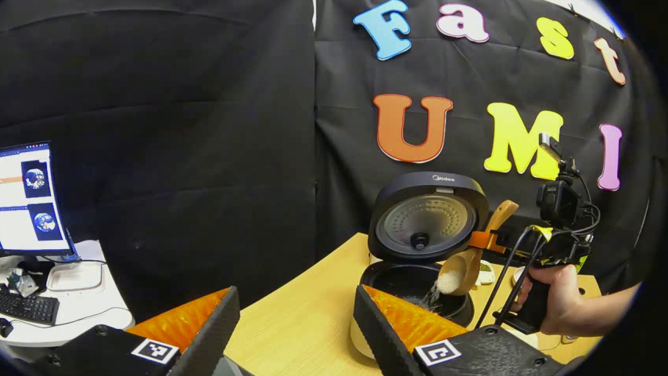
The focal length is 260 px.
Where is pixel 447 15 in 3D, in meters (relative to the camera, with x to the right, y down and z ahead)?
(0.510, -0.809, 0.729)

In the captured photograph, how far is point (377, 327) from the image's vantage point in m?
0.104

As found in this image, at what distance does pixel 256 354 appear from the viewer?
35.0 centimetres

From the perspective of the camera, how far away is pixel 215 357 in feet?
0.273

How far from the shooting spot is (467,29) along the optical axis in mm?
715

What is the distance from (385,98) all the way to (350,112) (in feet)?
0.551

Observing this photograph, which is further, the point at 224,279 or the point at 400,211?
the point at 224,279

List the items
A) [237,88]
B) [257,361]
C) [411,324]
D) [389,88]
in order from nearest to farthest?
1. [411,324]
2. [257,361]
3. [237,88]
4. [389,88]

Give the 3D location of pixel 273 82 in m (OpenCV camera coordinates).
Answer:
(-0.226, -0.464, 0.867)

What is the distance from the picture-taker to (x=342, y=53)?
3.198ft

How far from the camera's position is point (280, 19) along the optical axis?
31.67 inches

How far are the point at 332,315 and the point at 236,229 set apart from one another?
1.837 ft

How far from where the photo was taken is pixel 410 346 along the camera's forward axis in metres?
0.080

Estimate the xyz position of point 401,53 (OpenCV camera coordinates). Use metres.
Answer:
(0.301, -0.630, 0.881)

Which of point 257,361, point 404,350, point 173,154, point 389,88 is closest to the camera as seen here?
point 404,350

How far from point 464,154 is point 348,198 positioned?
544 mm

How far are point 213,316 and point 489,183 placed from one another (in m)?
0.988

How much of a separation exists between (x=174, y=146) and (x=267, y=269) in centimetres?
70.9

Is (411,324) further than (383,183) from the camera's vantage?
No

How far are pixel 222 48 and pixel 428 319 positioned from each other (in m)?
0.952

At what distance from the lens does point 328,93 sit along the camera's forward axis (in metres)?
1.033

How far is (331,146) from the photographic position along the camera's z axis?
3.563 ft

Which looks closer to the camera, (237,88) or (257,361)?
(257,361)
